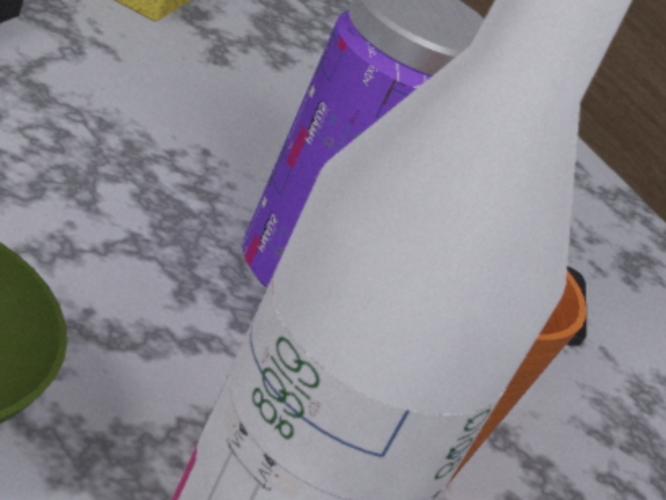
Tell me how far it is between point column 341, row 69 and point column 126, row 458.
A: 0.037 m
B: 0.112 m
C: 0.194 m
D: 0.065 m
C
What's the camera depth reading for point column 31, row 263?
A: 1.119 m
B: 2.094 m
C: 0.598 m
D: 3.921 m
C
Which would the camera see as farther away: point column 126, row 458 or point column 158, row 199?
A: point column 158, row 199
B: point column 126, row 458
A
What is the true 3D distance from point column 321, row 30 to point column 376, row 230?
A: 1.223 m
B: 0.601 m
C: 0.295 m
B
what is distance between point column 305, row 307 and point column 158, row 199
A: 0.178 m
B: 0.328 m
B
For this image, determine the depth of point column 321, row 30.
A: 1.421 m
B: 0.926 m
B
distance camera point column 376, row 230
A: 0.108 m
B: 0.344 m
C: 0.613 m
D: 0.193 m
B
the depth at point column 305, row 307?
A: 0.173 m
B: 0.250 m
C: 0.119 m
D: 0.363 m
D
